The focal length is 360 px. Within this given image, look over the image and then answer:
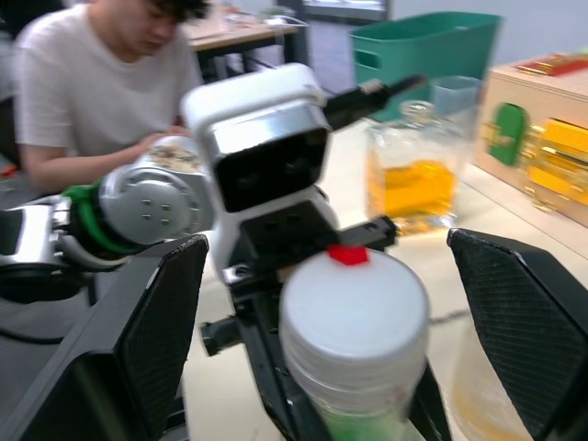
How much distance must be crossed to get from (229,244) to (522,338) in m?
0.109

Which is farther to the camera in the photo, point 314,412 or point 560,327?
point 314,412

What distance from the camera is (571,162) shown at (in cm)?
36.7

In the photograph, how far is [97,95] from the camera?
0.798 m

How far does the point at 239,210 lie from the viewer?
14.1 cm

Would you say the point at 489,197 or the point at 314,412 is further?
the point at 489,197

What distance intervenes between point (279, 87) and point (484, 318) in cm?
8.8

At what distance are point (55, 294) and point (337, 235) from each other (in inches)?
9.45

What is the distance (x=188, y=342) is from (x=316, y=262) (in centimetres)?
3.7

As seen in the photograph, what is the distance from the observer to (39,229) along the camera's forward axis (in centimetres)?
25.8

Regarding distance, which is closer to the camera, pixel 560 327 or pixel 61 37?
pixel 560 327

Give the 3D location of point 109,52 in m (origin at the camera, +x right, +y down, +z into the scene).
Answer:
(-0.402, -0.362, 0.783)

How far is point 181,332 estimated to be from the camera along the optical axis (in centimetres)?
8.1

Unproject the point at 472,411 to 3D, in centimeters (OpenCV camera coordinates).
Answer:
(10.9, 11.7, 21.7)

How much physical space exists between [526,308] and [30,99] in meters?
0.931

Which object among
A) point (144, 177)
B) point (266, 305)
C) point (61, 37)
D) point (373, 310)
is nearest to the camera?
point (373, 310)

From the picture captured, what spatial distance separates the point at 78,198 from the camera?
24.6 centimetres

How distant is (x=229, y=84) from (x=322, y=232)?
67mm

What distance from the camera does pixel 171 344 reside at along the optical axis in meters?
0.075

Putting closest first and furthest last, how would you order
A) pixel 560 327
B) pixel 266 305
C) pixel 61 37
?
1. pixel 560 327
2. pixel 266 305
3. pixel 61 37

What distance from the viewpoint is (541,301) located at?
66mm

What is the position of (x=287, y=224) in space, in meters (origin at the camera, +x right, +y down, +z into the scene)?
(-0.003, 0.003, 0.149)

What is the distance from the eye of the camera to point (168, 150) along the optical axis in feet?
0.753
